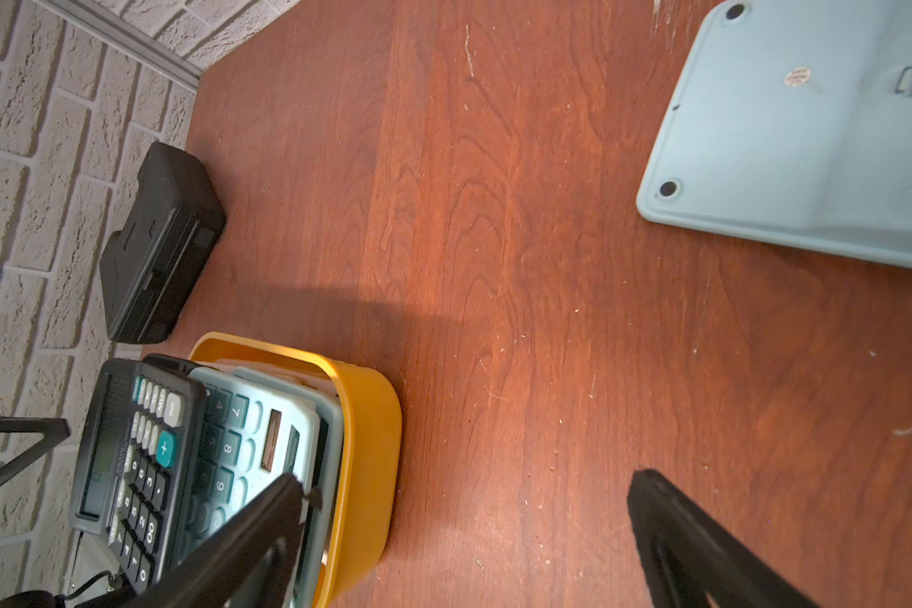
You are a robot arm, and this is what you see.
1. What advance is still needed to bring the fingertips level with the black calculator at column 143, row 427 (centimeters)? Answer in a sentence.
Looking down the gripper's axis, the fingertips are behind the black calculator at column 143, row 427 by 10.4 cm.
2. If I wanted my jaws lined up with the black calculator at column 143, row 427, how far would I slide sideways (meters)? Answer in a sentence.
The sideways correction needed to align the end effector with the black calculator at column 143, row 427 is 0.220 m to the left.
